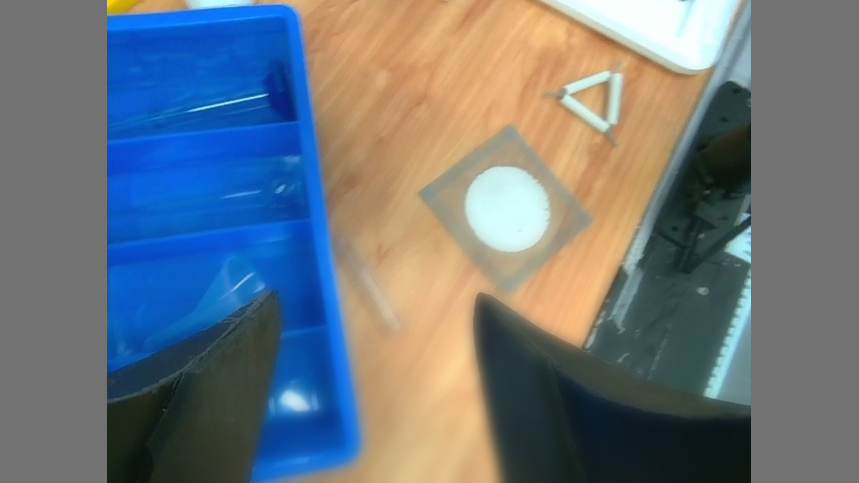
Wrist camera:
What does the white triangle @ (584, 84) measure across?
0.053 m

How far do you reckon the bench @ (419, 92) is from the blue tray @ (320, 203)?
0.192 m

